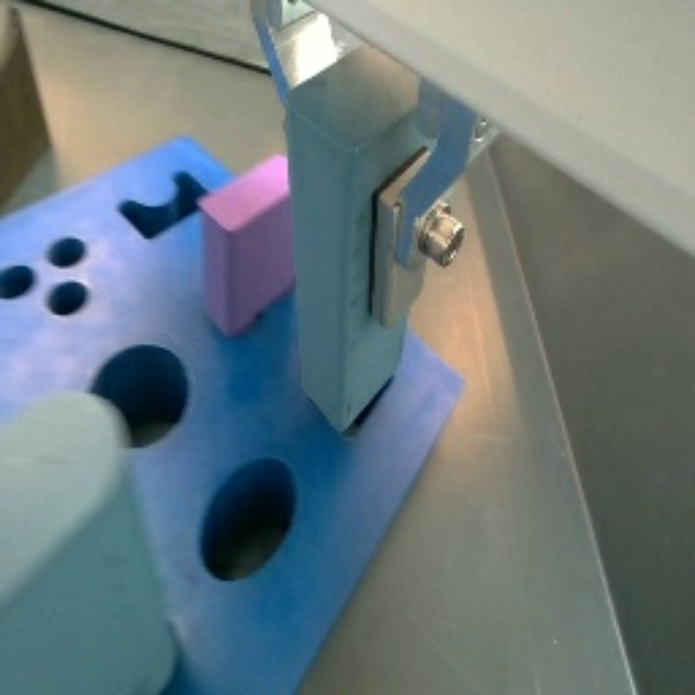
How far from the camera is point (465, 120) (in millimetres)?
101

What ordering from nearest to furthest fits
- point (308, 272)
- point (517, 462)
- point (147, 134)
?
point (308, 272)
point (517, 462)
point (147, 134)

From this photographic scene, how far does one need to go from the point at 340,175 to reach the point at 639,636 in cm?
24.1

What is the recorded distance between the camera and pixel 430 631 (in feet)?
0.692

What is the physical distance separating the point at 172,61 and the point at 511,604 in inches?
18.97

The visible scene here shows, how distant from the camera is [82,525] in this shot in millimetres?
64

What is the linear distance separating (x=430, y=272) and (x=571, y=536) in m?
0.178

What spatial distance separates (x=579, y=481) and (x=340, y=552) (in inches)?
7.38

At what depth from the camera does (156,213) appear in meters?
0.257

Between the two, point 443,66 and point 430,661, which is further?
point 430,661

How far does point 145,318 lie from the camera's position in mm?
211

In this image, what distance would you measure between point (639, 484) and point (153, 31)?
0.543 meters

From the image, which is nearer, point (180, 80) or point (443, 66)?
point (443, 66)

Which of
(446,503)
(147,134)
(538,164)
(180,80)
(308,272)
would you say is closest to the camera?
(308,272)

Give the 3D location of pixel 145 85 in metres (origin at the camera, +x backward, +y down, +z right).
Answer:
(-0.413, -0.193, -0.191)

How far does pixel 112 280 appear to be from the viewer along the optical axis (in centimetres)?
21.9

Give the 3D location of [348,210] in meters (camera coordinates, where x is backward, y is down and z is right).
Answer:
(-0.126, -0.031, 0.003)

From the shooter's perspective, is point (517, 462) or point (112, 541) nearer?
point (112, 541)

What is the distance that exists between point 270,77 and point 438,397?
0.375 m

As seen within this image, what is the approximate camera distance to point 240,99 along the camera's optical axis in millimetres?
436

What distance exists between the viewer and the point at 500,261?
0.382 m

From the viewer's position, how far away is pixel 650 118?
5.6 centimetres

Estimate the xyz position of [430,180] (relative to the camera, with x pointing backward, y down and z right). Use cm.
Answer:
(-11.8, -3.5, 2.5)
